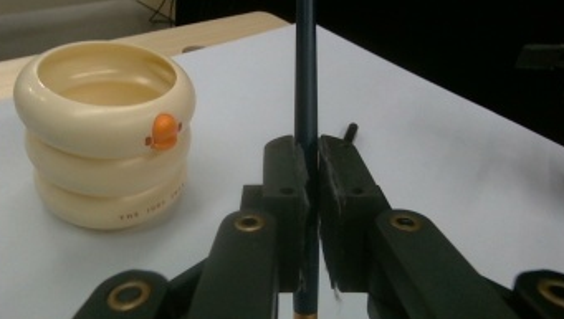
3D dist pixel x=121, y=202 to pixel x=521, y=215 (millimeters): 379
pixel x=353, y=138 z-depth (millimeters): 390
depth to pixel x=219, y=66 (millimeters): 451
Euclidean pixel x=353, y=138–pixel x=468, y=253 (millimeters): 154
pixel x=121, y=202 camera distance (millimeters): 225
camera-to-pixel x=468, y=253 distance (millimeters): 314
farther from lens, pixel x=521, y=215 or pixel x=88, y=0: pixel x=88, y=0
